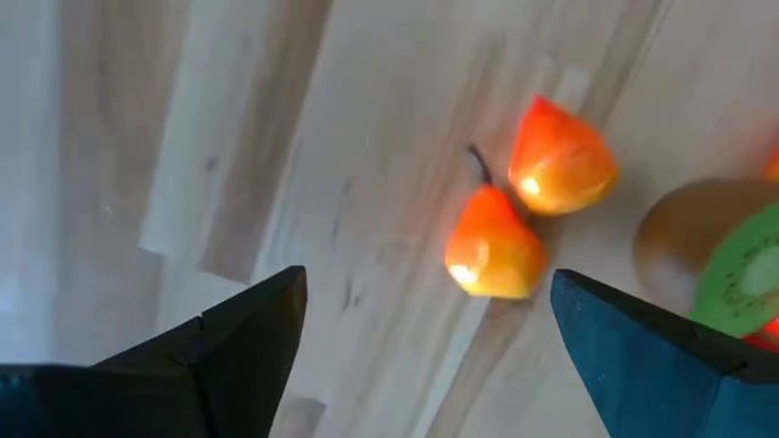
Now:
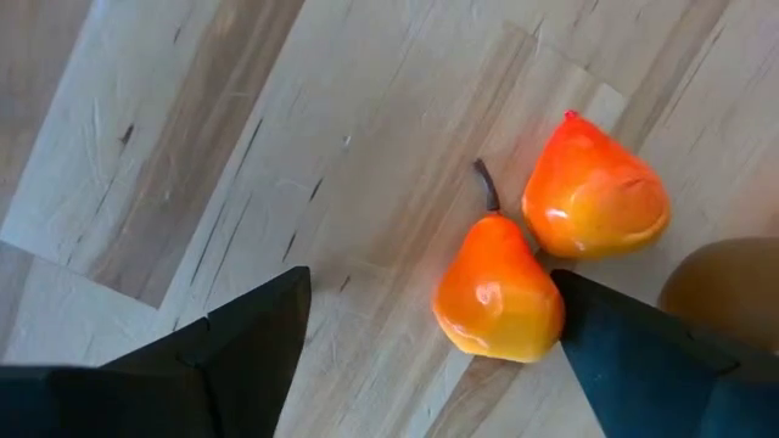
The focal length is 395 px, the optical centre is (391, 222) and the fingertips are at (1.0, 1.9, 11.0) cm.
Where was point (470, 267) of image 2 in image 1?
[469, 230]
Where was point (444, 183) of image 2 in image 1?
[448, 164]
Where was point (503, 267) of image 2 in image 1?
[491, 226]
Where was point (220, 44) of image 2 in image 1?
[265, 89]
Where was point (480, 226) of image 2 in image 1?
[474, 197]
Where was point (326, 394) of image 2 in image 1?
[375, 346]
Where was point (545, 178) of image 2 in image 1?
[522, 153]
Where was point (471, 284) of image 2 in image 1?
[470, 242]
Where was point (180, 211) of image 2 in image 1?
[254, 213]
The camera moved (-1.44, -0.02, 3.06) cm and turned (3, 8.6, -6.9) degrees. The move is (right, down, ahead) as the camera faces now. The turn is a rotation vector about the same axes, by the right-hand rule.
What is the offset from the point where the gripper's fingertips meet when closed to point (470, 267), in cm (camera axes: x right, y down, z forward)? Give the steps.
In image 1: (469, 230)
Lens distortion: small
Without the rotation = (469, 230) rotated by (-3, -8.6, 6.9) degrees = (406, 256)
Parallax in x = 406 - 470 = -64 px
Pixels from centre = 406 - 391 = 15 px
Depth = (focal length · move right - pixels from centre · move ahead) / parallax = (395 · (-1.44) - 15 · 3.06) / (-64) = (-568.8 - 45.9) / (-64) = -614.7 / (-64) = 9.6 cm
Right of the camera = (x - centre x) · depth / focal length = (470 - 391) · 9.6 / 395 = 1.9 cm
Down from the camera = (y - centre y) · depth / focal length = (267 - 222) · 9.6 / 395 = 1.1 cm
Offset = (right, down, depth) - fingertips = (1.9, 1.1, 9.6) - (1.0, 1.9, 11.0) = (0.9, -0.8, -1.4) cm
Between the fingers? maybe
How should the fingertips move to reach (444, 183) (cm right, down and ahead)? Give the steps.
In image 1: (448, 164)
Lens distortion: small
Without the rotation = (448, 164) rotated by (-3, -8.6, 6.9) degrees = (393, 189)
Parallax in x = 393 - 444 = -51 px
Pixels from centre = 393 - 391 = 2 px
Depth = (focal length · move right - pixels from centre · move ahead) / parallax = (395 · (-1.44) - 2 · 3.06) / (-51) = (-568.8 - 6.12) / (-51) = -574.92 / (-51) = 11.3 cm
Right of the camera = (x - centre x) · depth / focal length = (444 - 391) · 11.3 / 395 = 1.5 cm
Down from the camera = (y - centre y) · depth / focal length = (183 - 222) · 11.3 / 395 = -1.1 cm
Offset = (right, down, depth) - fingertips = (1.5, -1.1, 11.3) - (1.0, 1.9, 11.0) = (0.5, -3.0, 0.3) cm
Between the fingers? no
